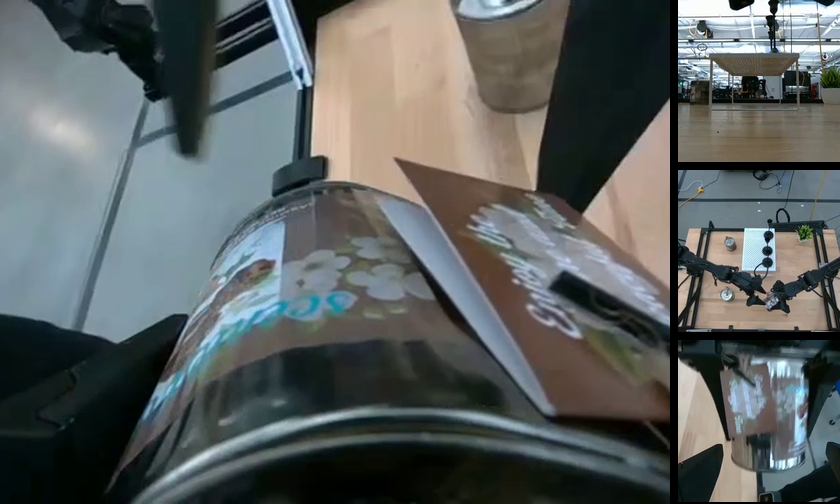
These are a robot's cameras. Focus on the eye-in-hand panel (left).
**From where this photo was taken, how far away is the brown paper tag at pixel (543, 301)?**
6.3 centimetres

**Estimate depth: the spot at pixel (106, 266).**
194.1 centimetres

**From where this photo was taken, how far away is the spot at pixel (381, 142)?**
41.3 centimetres

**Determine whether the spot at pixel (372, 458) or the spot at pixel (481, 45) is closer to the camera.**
the spot at pixel (372, 458)

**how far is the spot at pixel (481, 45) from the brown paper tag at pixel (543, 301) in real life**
30.2 centimetres

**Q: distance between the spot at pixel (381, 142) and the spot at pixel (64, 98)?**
339.2 centimetres

